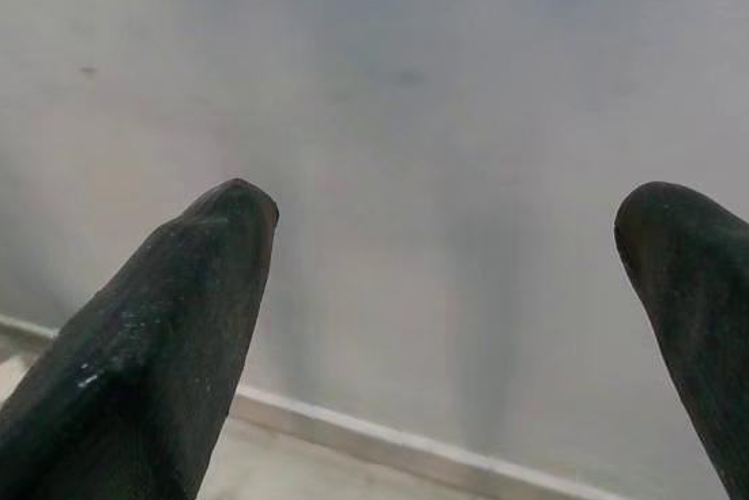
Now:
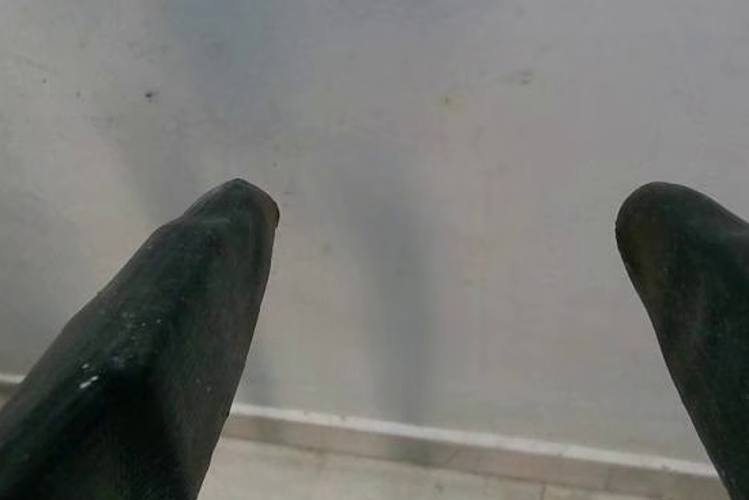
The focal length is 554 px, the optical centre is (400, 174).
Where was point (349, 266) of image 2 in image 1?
[271, 252]
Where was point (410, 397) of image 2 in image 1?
[339, 388]
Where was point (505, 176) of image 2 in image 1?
[404, 178]
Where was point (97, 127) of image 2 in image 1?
[48, 97]
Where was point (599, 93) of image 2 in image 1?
[487, 101]
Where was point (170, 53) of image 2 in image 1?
[100, 32]
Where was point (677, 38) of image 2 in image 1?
[560, 49]
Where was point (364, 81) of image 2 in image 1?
[265, 71]
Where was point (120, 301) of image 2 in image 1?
on the gripper
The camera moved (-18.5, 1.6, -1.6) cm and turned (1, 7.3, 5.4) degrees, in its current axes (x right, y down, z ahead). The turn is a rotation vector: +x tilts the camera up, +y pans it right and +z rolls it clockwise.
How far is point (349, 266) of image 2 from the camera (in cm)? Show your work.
Same point in image 1: (271, 252)
Lens distortion: small
With the camera's turn undone = (271, 252) rotated by (-1, -7.3, -5.4) degrees = (202, 281)
Disparity in x = 202 − 349 = -147 px
Pixels from centre = 202 − 400 = -198 px
Depth = (focal length × move right − pixels from centre × move ahead) ÷ disparity = (554 × (-18.5) − (-198) × (-1.6)) ÷ (-147) = (-10249 − 316.8) ÷ (-147) = -10565.8 ÷ (-147) = 71.9 cm
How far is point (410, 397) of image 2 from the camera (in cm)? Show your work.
Same point in image 1: (339, 388)
Lens distortion: small
With the camera's turn undone = (339, 388) rotated by (-1, -7.3, -5.4) degrees = (287, 412)
Disparity in x = 287 − 410 = -123 px
Pixels from centre = 287 − 400 = -113 px
Depth = (focal length × move right − pixels from centre × move ahead) ÷ disparity = (554 × (-18.5) − (-113) × (-1.6)) ÷ (-123) = (-10249 − 180.8) ÷ (-123) = -10429.8 ÷ (-123) = 84.8 cm
